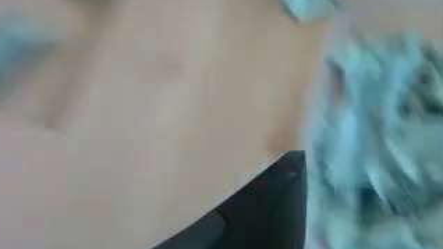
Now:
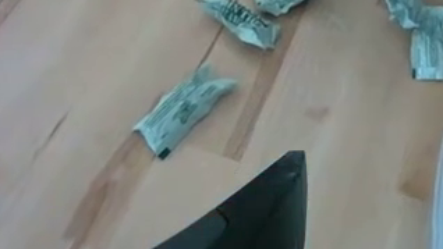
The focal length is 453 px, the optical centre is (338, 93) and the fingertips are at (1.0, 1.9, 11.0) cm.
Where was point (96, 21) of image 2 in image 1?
out of view
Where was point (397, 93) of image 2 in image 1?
[264, 36]
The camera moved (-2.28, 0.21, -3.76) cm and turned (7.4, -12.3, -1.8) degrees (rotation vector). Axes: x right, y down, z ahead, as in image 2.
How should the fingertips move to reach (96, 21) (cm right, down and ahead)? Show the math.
Match in image 1: out of view, so can't triangulate
Estimated depth ≈ 27.5 cm
Right of the camera = (x - centre x) · depth / focal length = (96 - 338) · 27.5 / 453 = -14.7 cm
Down from the camera = (y - centre y) · depth / focal length = (21 - 93) · 27.5 / 453 = -4.4 cm
Offset = (right, down, depth) - fingertips = (-14.7, -4.4, 27.5) - (1.0, 1.9, 11.0) = (-15.7, -6.3, 16.5) cm
Between the fingers? no
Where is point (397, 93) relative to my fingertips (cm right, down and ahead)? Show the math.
Match in image 1: (264, 36)
Lens distortion: small
With the camera's turn undone = (264, 36) rotated by (-7.4, 12.3, 1.8) degrees = (363, 95)
Parallax in x = 363 - 397 = -34 px
Pixels from centre = 363 - 338 = 25 px
Depth = (focal length · move right - pixels from centre · move ahead) / parallax = (453 · (-2.28) - 25 · (-3.76)) / (-34) = (-1032.84 - (-94)) / (-34) = -938.84 / (-34) = 27.6 cm
Right of the camera = (x - centre x) · depth / focal length = (397 - 338) · 27.6 / 453 = 3.6 cm
Down from the camera = (y - centre y) · depth / focal length = (93 - 93) · 27.6 / 453 = 0.0 cm
Offset = (right, down, depth) - fingertips = (3.6, 0.0, 27.6) - (1.0, 1.9, 11.0) = (2.6, -1.9, 16.6) cm
Between the fingers? no
